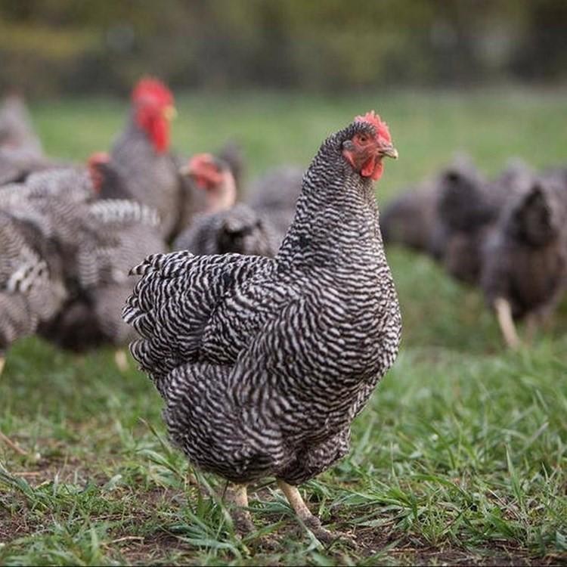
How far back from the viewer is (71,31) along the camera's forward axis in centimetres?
2666

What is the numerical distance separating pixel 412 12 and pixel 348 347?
28445 mm

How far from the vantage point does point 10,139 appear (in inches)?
447

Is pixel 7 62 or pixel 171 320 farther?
pixel 7 62

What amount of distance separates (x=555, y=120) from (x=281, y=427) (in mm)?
18627

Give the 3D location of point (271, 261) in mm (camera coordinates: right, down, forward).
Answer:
(-53, -91, 4059)

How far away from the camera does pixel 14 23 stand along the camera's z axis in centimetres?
2577

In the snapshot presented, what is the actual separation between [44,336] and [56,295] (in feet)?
2.70

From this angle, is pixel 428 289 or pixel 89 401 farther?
pixel 428 289

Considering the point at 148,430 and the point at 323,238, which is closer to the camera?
the point at 323,238

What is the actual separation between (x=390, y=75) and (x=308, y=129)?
961cm

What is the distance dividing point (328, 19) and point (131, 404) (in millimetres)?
26381

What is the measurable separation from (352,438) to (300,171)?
17.2 feet

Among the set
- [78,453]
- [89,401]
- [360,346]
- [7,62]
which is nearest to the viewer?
[360,346]

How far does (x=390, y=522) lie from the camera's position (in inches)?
162

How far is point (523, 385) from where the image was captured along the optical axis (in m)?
5.95

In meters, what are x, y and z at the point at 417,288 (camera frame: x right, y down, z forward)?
(1.39, 0.05, 9.94)

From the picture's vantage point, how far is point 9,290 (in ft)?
19.4

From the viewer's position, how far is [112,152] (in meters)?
9.54

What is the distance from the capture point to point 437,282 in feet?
33.6

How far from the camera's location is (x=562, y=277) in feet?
26.5

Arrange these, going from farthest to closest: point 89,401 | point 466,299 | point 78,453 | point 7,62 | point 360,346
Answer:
point 7,62
point 466,299
point 89,401
point 78,453
point 360,346

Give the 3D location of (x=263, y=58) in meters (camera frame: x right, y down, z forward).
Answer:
(-0.60, -6.72, 28.69)
